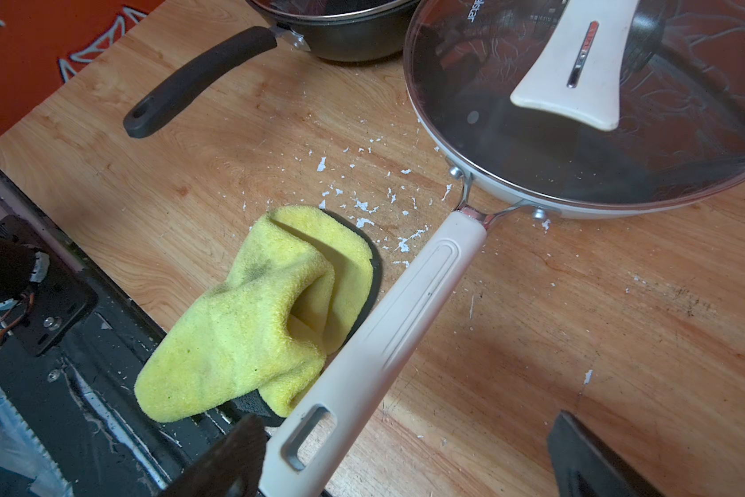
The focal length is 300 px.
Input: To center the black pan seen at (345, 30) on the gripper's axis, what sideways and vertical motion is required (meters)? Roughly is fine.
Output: In the gripper's own frame, pointing the fingers straight at the black pan seen at (345, 30) calls for a shift of 0.07 m to the left and 0.15 m up.
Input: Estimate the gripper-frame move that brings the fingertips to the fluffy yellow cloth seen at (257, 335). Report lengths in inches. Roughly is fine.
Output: It's 4 in to the left, 2 in down and 4 in forward in the gripper's frame.
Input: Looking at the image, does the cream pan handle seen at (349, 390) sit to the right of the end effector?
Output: no
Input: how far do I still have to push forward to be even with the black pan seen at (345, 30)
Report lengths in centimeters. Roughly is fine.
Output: About 33 cm along the axis.
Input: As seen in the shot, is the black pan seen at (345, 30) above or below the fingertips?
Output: The black pan seen at (345, 30) appears above the fingertips in the shot.
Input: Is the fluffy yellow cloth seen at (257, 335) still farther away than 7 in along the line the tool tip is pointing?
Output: no
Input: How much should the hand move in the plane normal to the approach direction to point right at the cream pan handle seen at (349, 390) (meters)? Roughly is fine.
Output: In the gripper's own frame, pointing the fingers straight at the cream pan handle seen at (349, 390) calls for a shift of 0.03 m to the left and 0.03 m down.
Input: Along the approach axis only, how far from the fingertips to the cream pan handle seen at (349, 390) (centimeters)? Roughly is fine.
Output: About 4 cm.
